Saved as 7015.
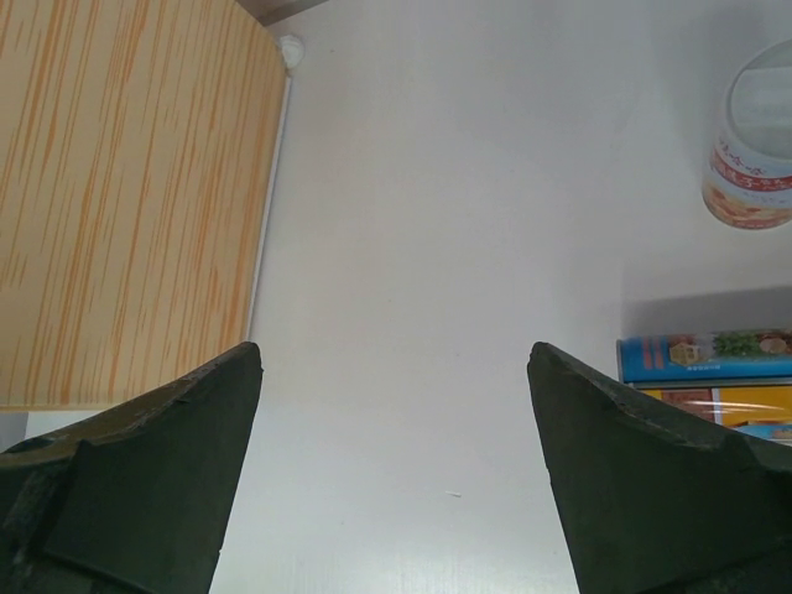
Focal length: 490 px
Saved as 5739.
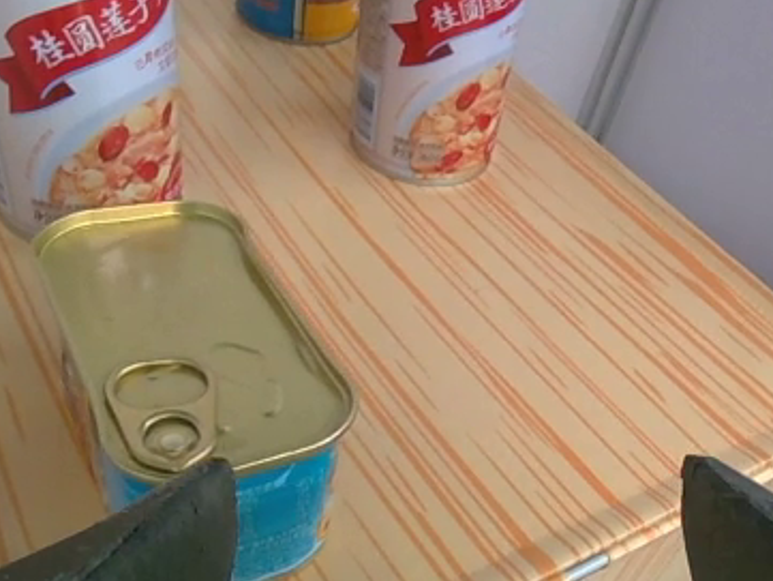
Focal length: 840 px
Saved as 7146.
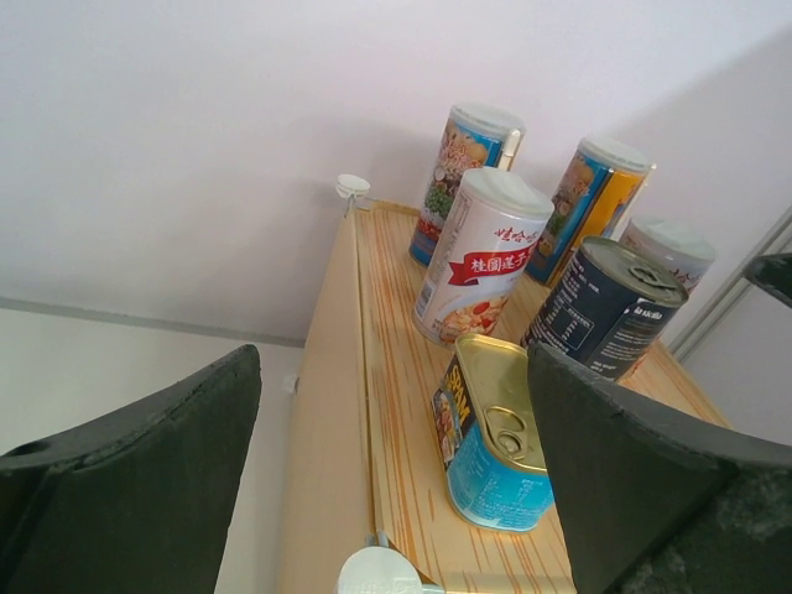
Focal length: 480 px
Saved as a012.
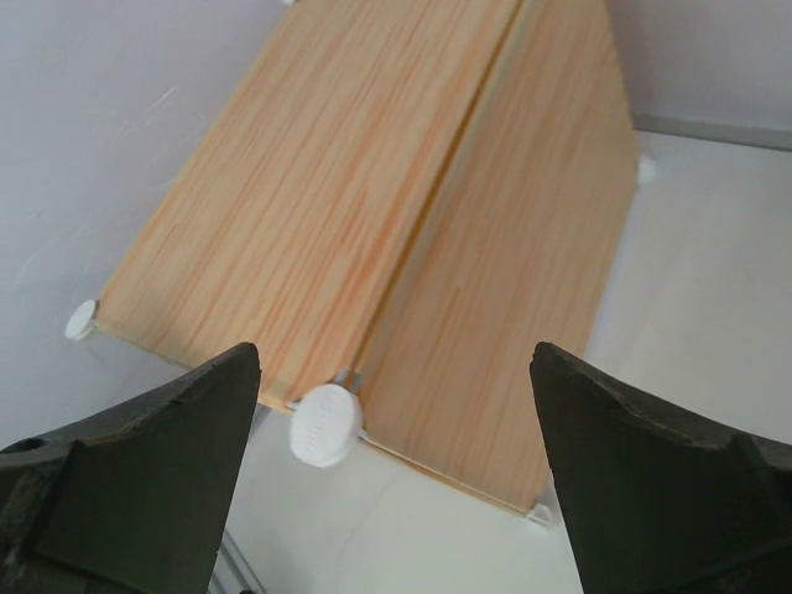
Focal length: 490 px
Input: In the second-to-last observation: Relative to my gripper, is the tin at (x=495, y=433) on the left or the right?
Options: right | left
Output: right
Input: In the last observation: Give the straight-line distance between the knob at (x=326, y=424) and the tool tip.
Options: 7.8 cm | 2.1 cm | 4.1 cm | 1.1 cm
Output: 7.8 cm
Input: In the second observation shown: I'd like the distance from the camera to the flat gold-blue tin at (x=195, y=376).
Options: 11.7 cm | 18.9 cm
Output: 18.9 cm
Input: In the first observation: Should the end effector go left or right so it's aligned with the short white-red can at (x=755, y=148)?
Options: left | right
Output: right
